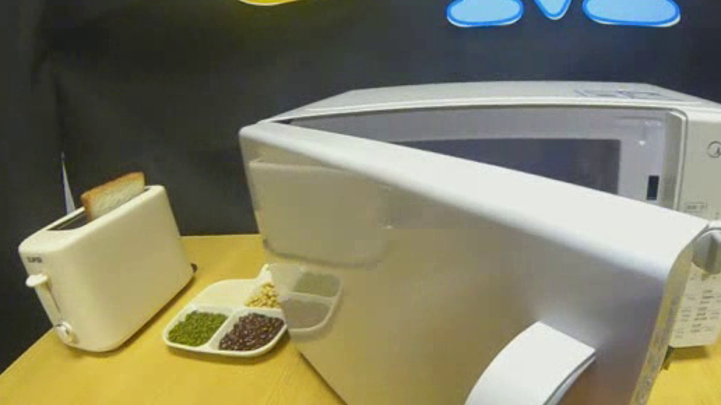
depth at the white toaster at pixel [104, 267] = 0.470 m
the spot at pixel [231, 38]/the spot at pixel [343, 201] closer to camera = The spot at pixel [343, 201]
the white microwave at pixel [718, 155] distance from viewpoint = 0.246 m
